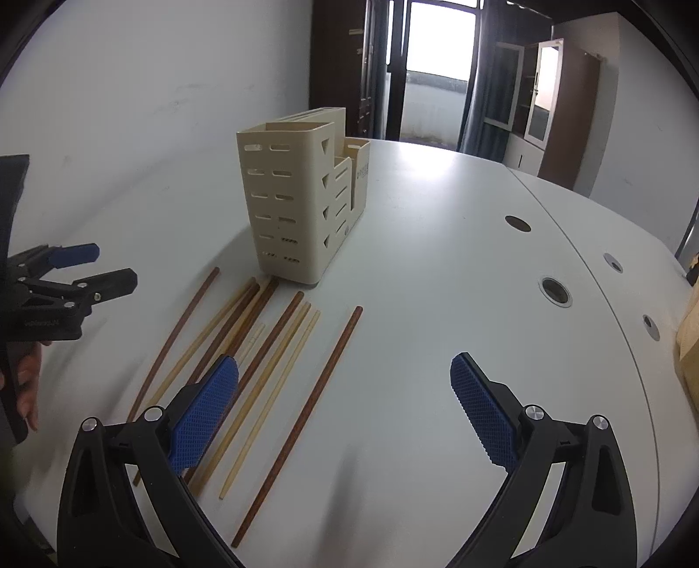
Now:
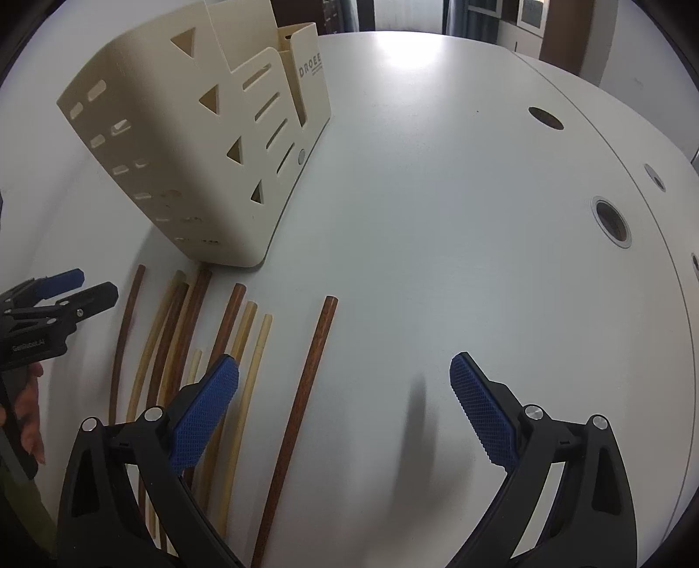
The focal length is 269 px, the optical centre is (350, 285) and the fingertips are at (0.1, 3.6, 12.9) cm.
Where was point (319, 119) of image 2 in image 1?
[358, 209]
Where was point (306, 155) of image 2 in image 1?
[348, 230]
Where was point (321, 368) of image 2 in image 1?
[343, 356]
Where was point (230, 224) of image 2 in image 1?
[312, 251]
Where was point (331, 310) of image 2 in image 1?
[357, 315]
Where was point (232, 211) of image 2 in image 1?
[316, 244]
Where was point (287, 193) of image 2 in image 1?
[336, 249]
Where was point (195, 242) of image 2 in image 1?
[278, 258]
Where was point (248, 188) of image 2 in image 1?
[324, 235]
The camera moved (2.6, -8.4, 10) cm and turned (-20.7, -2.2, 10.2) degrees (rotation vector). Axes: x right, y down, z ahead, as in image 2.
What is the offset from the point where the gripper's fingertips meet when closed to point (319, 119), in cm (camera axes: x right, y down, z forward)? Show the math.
Same point in image 1: (358, 209)
Lens distortion: too large to triangulate
Depth by eye ≈ 22.4 cm
Right of the camera ≈ -3.1 cm
Down from the camera ≈ -16.0 cm
Offset = (right, down, depth) - fingertips = (-3.1, -16.0, 22.4) - (0.1, 3.6, 12.9) = (-3.2, -19.6, 9.5) cm
Between the fingers? no
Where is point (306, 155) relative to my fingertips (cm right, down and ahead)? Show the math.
Same point in image 1: (348, 230)
Lens distortion: too large to triangulate
Depth by eye ≈ 21.5 cm
Right of the camera ≈ -3.9 cm
Down from the camera ≈ -11.4 cm
Offset = (right, down, depth) - fingertips = (-3.9, -11.4, 21.5) - (0.1, 3.6, 12.9) = (-4.0, -15.0, 8.6) cm
Between the fingers? no
